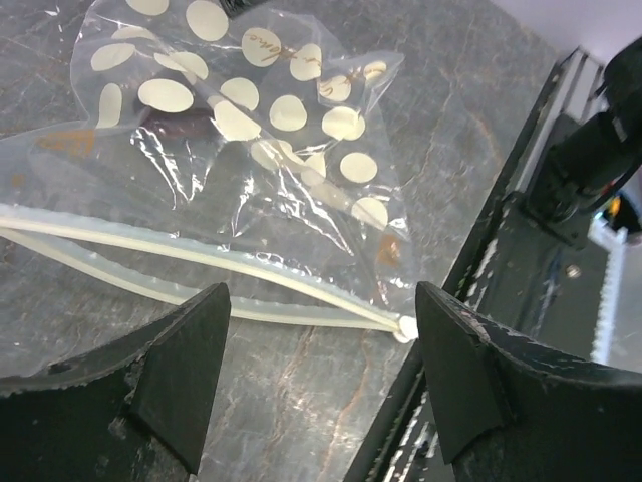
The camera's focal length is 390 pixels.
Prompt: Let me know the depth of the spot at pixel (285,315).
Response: 24.9cm

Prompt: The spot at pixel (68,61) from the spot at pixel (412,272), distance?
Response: 30.0cm

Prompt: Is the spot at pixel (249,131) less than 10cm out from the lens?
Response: no

